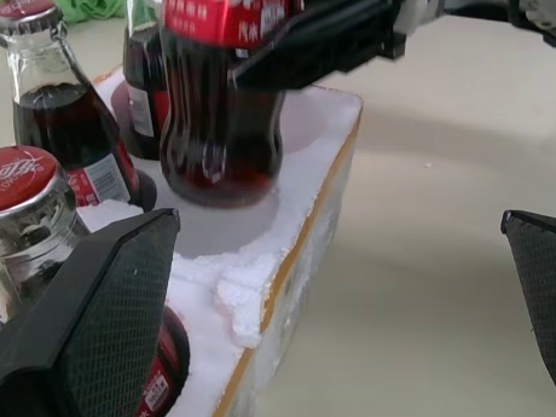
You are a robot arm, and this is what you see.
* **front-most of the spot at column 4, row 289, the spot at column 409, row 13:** The spot at column 4, row 289
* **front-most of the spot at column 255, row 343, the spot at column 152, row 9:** The spot at column 255, row 343
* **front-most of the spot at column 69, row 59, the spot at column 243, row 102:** The spot at column 243, row 102
